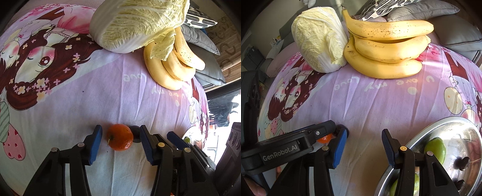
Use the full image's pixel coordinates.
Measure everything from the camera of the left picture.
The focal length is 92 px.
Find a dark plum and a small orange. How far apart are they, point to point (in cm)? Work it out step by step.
Dark plum: pixel (135, 132), depth ≈ 12.7 cm
Small orange: pixel (120, 137), depth ≈ 10.7 cm
Difference across the image ≈ 2.1 cm
Depth difference = 12.7 - 10.7 = 2.0 cm
Straight-line distance = sqrt(difference across the image^2 + depth difference^2) = sqrt(2.1^2 + 2.0^2) = 2.9 cm
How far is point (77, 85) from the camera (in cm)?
12.2
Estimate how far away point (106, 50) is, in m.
0.16
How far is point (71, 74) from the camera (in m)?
0.12
